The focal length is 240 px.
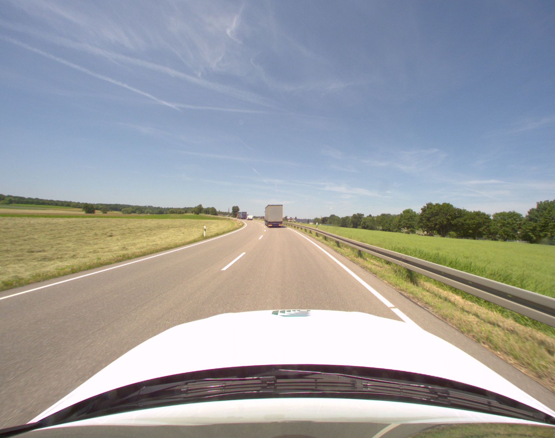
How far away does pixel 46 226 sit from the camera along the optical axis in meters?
39.5

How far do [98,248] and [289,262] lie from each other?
19.3 meters

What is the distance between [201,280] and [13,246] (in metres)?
22.4

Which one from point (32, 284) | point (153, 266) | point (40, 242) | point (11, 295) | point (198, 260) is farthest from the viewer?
point (40, 242)

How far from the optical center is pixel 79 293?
17.5ft

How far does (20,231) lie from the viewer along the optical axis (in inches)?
1217

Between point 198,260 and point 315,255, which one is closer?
point 198,260

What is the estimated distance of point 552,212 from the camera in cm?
7114

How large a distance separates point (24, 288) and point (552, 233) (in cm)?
11481

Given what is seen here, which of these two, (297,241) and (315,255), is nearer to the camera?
(315,255)

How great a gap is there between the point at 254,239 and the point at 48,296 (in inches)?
554

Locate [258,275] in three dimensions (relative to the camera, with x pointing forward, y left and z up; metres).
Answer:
(6.45, 0.49, -1.51)

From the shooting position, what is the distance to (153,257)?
405 inches

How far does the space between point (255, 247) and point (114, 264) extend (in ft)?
21.2

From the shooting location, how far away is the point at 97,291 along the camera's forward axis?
540 centimetres

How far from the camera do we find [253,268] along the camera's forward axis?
761cm

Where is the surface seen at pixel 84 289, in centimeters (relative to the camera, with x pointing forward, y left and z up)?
(564, 439, -158)

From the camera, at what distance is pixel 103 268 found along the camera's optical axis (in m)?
8.11

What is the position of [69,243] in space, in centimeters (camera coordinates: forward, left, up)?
(2266, 1893, -219)

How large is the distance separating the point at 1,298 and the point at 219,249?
8196mm

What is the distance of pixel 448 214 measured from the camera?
74.7 meters

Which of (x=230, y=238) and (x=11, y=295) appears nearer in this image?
(x=11, y=295)

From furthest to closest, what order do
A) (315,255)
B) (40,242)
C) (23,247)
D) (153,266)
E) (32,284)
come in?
1. (40,242)
2. (23,247)
3. (315,255)
4. (153,266)
5. (32,284)
